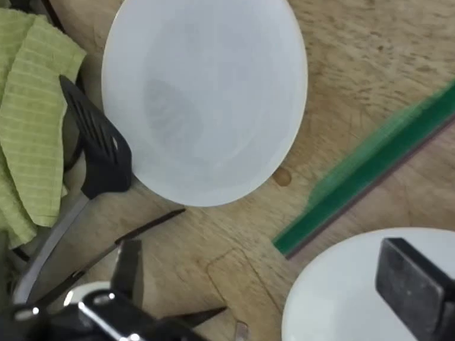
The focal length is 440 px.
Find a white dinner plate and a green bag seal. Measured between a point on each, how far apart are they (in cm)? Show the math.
White dinner plate: at (342, 296), depth: about 27.7 cm
Green bag seal: at (393, 156), depth: about 25.3 cm
Gap in the image plane: about 8.8 cm
Depth gap = 27.7 - 25.3 = 2.4 cm
Distance = sqrt(gap in the image plane^2 + depth gap^2) = sqrt(8.8^2 + 2.4^2) = 9.1 cm
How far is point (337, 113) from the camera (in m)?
0.267
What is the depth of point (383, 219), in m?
0.265
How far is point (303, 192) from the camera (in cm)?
29.2
